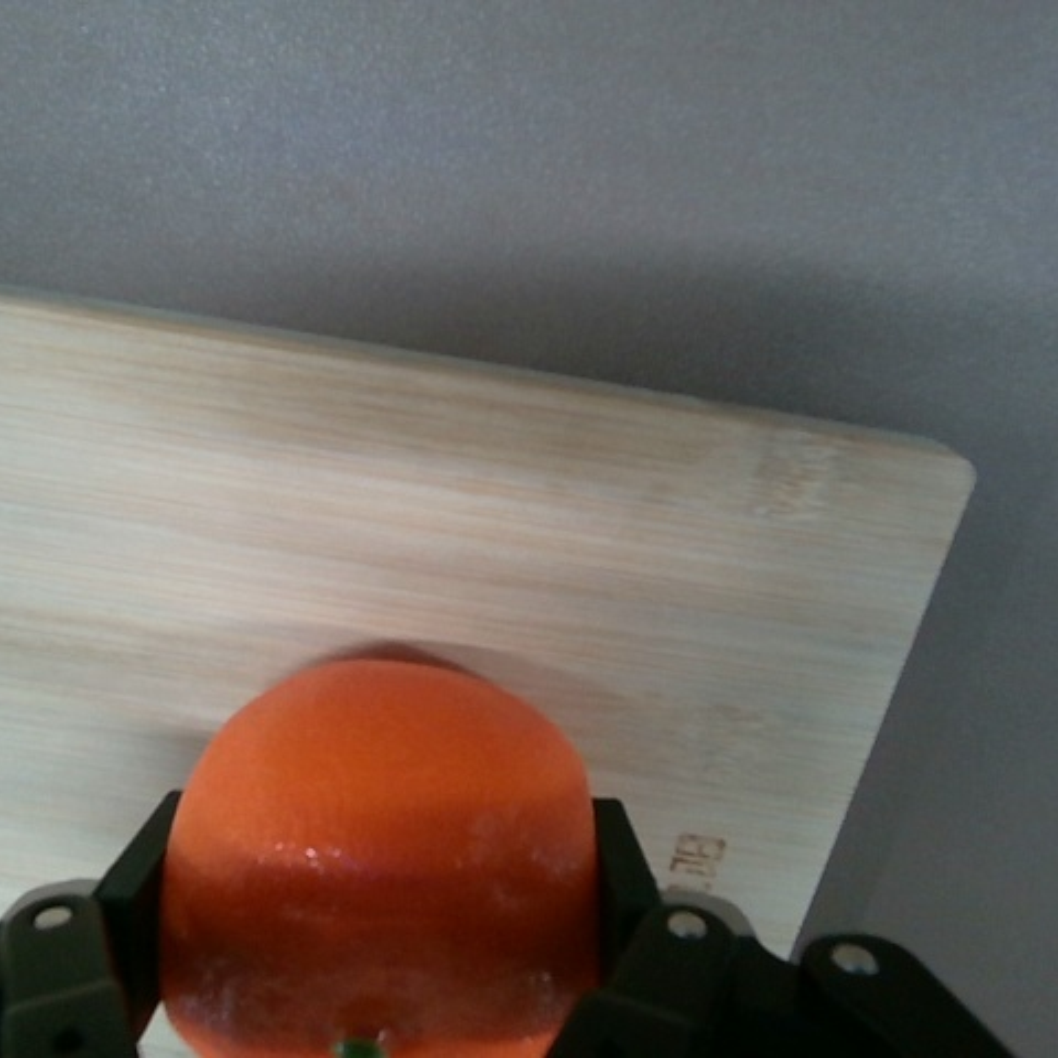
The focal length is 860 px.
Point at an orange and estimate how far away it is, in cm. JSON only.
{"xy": [380, 882], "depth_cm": 11.8}
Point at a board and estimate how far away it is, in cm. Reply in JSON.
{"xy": [47, 530], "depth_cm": 15.5}
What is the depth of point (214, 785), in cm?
13.0
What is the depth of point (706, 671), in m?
0.162
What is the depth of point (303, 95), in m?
0.140
